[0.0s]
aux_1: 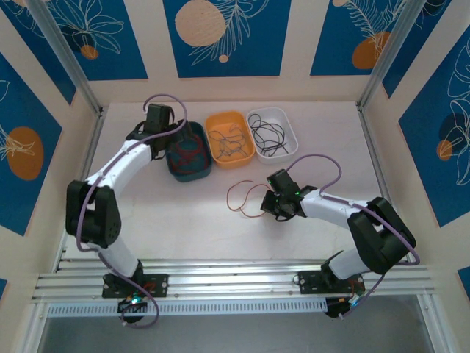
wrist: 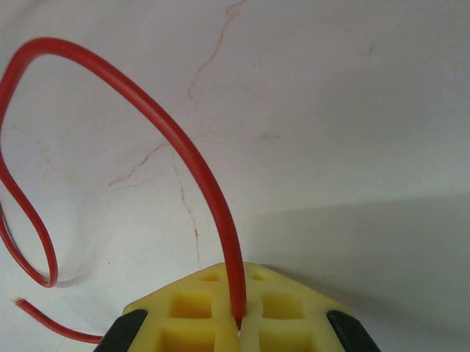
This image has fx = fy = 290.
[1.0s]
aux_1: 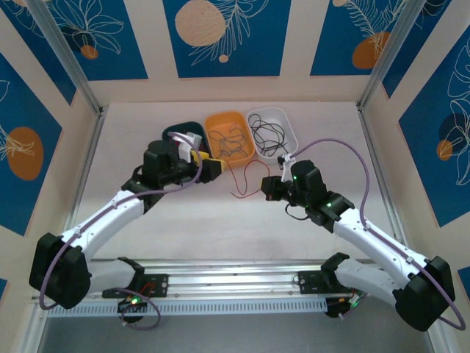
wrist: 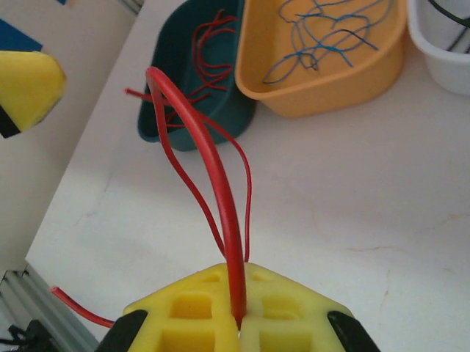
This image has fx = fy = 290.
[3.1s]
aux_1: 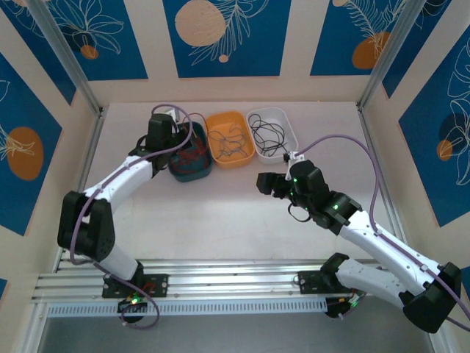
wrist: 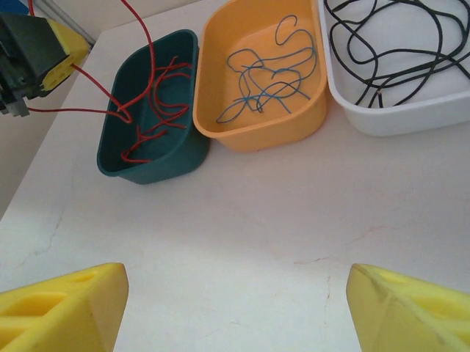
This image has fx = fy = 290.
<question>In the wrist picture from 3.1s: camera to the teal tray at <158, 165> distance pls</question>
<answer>36.2 cm.</answer>
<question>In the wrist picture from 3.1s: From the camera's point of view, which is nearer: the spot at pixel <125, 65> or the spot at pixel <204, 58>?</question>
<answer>The spot at pixel <204, 58> is nearer.</answer>
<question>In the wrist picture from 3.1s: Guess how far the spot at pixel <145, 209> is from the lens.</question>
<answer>Looks like 42.0 cm.</answer>
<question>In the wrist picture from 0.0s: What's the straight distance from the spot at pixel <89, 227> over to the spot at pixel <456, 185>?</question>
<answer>Estimated: 13.7 cm.</answer>
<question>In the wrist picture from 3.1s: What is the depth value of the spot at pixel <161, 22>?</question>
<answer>About 63.5 cm from the camera.</answer>
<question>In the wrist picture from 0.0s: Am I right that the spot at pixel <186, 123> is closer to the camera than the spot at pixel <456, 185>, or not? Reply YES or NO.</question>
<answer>NO</answer>
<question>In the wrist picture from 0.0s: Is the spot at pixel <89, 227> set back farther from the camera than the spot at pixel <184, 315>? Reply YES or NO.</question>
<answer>YES</answer>
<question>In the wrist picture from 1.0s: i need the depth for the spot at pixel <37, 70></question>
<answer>I'd say 18.9 cm.</answer>
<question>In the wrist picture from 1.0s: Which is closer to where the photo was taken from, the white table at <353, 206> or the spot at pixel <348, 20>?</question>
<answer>Should be the white table at <353, 206>.</answer>
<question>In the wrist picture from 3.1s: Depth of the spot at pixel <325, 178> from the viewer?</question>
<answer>Roughly 31.7 cm from the viewpoint.</answer>
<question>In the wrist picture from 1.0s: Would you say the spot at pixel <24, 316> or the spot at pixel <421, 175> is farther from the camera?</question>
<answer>The spot at pixel <24, 316> is the farther one.</answer>
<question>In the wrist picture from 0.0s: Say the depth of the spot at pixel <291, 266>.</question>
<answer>The spot at pixel <291, 266> sits about 9.5 cm away.</answer>
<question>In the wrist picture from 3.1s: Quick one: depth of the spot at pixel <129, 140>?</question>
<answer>Approximately 47.2 cm.</answer>
